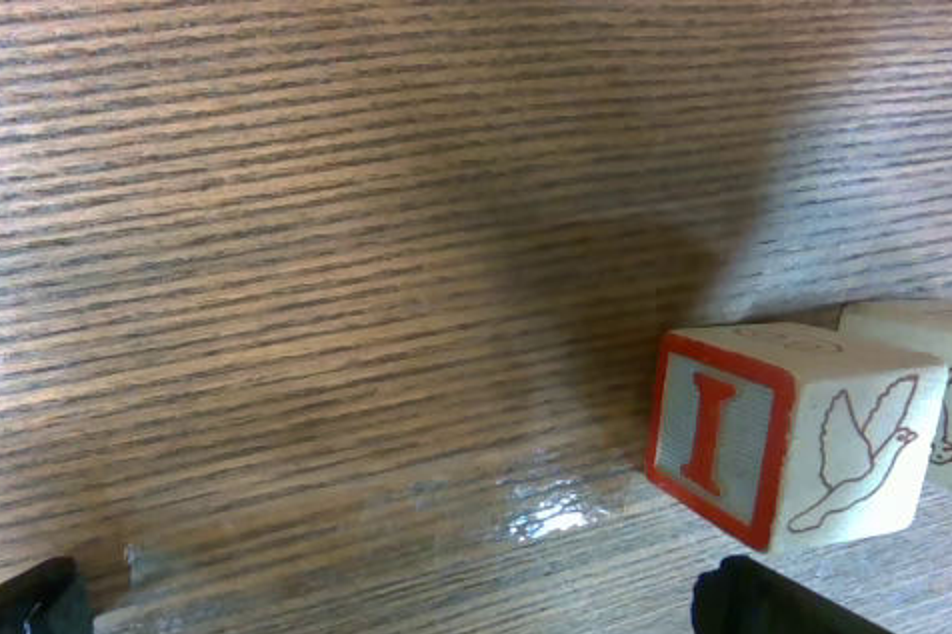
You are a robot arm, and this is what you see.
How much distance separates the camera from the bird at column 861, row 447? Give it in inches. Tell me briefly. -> It's 4 inches away.
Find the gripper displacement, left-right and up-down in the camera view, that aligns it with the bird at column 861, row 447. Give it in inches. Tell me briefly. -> It needs 3 inches right and 1 inch up.
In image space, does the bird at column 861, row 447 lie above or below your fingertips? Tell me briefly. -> In the image, the bird at column 861, row 447 is above the fingertips.
